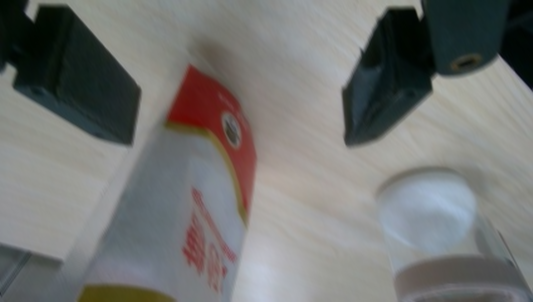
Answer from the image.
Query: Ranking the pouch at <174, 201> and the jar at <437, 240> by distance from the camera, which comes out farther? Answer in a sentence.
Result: That's the jar.
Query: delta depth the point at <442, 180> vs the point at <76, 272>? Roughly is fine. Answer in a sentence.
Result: The point at <442, 180> sits 14 centimeters further back.
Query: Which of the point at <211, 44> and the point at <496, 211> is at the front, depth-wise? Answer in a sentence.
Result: I'd say the point at <211, 44>.
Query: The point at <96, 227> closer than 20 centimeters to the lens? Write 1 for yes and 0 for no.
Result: 1
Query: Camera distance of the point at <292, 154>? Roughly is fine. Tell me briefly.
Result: Looks like 23 centimeters.
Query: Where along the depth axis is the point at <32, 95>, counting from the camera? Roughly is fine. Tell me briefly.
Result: 7 centimeters or so.
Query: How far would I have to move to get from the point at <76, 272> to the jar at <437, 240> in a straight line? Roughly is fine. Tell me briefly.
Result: Straight line: 21 centimeters.
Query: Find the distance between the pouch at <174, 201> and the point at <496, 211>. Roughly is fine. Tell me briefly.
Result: Roughly 32 centimeters in a straight line.
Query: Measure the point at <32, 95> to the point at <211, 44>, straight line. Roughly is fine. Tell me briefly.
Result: Around 11 centimeters, point to point.
